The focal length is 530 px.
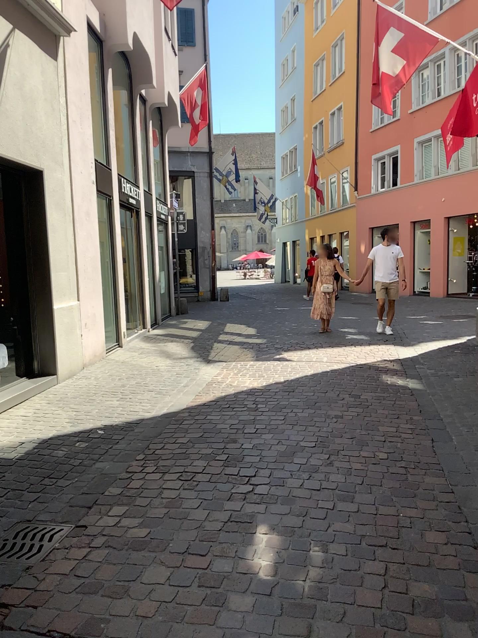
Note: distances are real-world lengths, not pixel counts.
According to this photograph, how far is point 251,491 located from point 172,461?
744 millimetres

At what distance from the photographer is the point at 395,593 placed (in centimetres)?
215

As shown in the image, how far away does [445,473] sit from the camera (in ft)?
11.0

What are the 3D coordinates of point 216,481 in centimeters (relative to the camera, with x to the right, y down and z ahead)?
(-14, 101, 327)

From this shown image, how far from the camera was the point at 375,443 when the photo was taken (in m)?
3.84

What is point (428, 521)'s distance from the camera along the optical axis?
108 inches

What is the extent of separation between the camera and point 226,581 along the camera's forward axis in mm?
2238

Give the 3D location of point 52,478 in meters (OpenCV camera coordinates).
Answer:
(-1.21, 1.04, 3.42)

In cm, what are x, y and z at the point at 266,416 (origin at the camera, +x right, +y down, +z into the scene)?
(23, 85, 454)

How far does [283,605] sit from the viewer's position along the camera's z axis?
81.8 inches

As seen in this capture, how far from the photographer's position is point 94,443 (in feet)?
13.2

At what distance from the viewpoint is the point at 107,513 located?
2.91 meters

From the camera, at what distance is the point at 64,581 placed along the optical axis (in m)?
2.31

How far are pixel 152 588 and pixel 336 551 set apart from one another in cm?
85

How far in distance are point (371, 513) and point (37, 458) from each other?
7.56 feet
